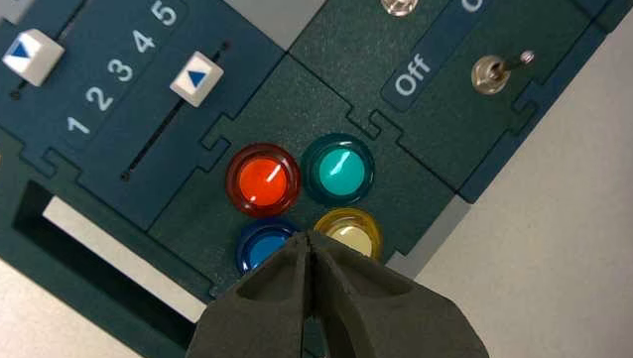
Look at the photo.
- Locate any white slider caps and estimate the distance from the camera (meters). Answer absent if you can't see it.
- (195, 78), 0.166 m
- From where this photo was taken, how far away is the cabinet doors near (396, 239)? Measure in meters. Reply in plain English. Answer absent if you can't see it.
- absent
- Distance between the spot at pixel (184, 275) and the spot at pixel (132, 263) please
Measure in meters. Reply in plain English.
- I get 0.099 m.
